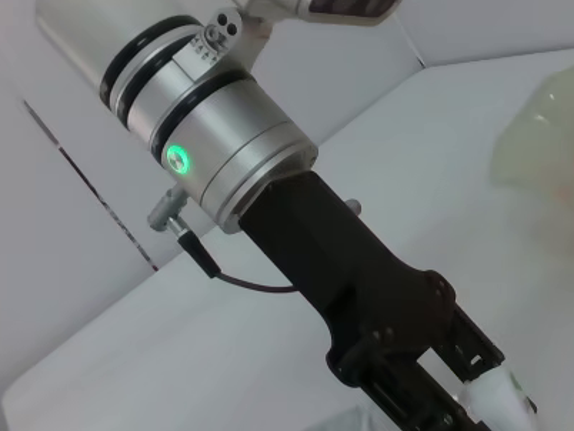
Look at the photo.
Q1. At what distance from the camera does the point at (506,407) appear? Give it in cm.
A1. 34.2 cm

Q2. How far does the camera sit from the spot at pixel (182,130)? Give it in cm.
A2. 36.7 cm

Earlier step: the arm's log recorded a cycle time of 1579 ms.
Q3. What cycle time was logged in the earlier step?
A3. 1579 ms.

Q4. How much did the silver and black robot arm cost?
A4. The photo can't tell us what the arm cost.

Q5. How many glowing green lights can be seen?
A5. Just one.

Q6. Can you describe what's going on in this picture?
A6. A silver robot arm with a black gripper holds a small white object over a pale surface, with a translucent item off to the right.

